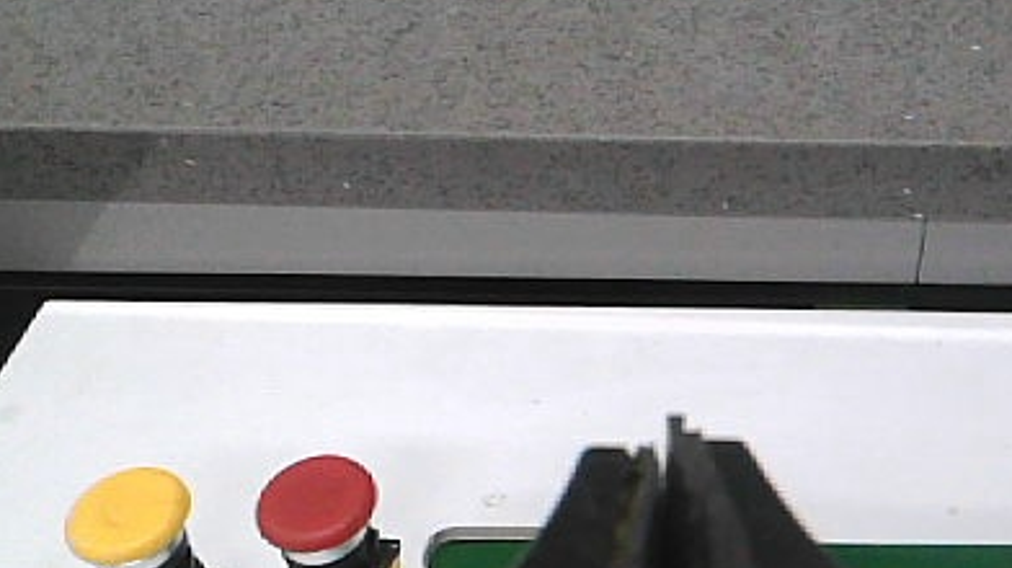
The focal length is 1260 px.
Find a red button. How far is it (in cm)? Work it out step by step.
Location: (321, 504)
Endpoints: (279, 545), (361, 463)
Size in the image = √((361 − 279)² + (545 − 463)²) = 116 px
Actual size ≈ 3.7 cm
Distance = focal length × actual size / size in the image = 1260 × 3.7 / 116 = 40.2 cm
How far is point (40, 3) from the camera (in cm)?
64.2
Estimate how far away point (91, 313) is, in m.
0.602
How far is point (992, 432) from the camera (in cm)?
53.1
